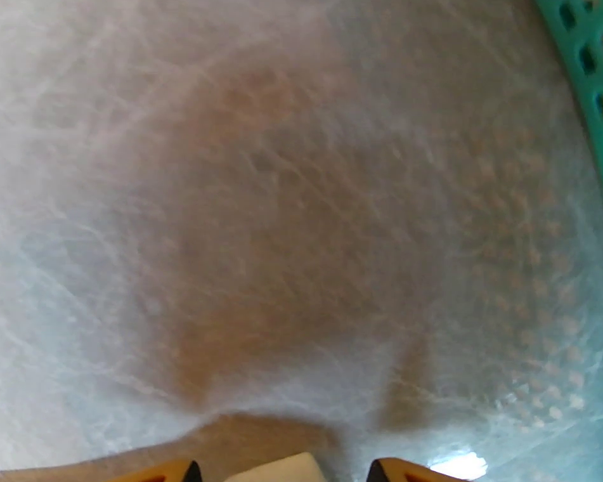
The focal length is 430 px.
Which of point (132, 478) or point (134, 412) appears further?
point (134, 412)

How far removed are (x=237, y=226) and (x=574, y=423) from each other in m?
0.112

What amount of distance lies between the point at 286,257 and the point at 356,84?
0.137ft

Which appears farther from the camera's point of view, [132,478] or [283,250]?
[283,250]

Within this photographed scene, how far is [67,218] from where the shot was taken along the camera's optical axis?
0.312 feet

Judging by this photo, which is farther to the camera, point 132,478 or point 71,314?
point 71,314

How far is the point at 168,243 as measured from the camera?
0.095m

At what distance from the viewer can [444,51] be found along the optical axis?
8.8cm

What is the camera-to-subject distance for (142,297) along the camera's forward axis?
96mm

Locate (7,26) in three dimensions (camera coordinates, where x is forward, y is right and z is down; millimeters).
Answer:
(89, -86, -65)

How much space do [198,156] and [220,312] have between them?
3.6 centimetres

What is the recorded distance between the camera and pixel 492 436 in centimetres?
9.7

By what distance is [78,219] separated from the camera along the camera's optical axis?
0.311ft

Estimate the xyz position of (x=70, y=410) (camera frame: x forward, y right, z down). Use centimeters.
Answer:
(10.1, -6.5, 4.8)

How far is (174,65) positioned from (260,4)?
0.082 feet

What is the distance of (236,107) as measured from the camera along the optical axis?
0.300 feet

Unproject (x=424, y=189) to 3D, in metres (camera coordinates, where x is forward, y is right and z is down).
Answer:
(0.092, 0.028, -0.011)

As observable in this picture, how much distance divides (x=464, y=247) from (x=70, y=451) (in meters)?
0.124

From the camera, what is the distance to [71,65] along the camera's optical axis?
91 millimetres

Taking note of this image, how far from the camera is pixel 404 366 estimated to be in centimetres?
9.6

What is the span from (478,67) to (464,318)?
60mm
